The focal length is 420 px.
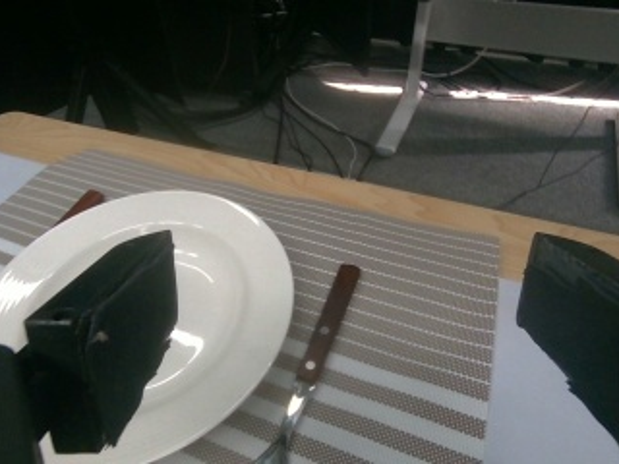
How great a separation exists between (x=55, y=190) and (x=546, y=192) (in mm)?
1337

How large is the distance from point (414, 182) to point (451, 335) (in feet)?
3.702

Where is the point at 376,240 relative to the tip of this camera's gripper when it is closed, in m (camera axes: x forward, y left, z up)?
(0.243, -0.048, -0.001)

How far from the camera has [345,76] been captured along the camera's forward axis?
6.049 feet

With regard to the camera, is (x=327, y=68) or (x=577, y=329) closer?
(x=577, y=329)

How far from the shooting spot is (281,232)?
36.6 cm

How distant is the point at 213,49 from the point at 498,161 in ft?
3.450

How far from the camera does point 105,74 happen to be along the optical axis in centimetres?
140.0

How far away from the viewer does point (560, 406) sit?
0.254 m

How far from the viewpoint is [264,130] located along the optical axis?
1.597 m

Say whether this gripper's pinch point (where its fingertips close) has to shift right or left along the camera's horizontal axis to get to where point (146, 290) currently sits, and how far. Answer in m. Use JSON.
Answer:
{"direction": "left", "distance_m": 0.038}

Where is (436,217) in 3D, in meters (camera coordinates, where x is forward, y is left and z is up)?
(0.394, -0.118, 0.014)

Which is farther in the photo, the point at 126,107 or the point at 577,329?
the point at 126,107

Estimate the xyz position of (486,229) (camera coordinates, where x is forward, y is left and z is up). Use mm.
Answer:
(380, -159, 3)

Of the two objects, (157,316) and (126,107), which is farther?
(126,107)

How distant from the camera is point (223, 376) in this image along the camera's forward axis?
0.809ft

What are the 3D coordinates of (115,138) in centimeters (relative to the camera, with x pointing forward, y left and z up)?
(50.4, 23.5, 11.4)

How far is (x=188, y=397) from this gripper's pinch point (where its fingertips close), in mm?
175

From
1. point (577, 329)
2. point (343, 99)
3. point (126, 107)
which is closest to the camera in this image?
point (577, 329)

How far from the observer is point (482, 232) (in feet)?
1.238

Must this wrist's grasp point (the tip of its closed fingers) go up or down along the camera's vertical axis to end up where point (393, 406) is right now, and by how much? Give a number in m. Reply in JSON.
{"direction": "down", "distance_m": 0.101}

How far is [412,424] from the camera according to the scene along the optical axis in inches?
9.85

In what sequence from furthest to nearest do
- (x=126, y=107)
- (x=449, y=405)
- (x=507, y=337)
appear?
(x=126, y=107)
(x=507, y=337)
(x=449, y=405)

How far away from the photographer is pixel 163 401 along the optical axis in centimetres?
24.8

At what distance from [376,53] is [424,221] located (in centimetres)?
179.9

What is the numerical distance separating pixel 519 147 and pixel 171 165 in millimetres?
1346

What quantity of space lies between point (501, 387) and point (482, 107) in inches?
62.38
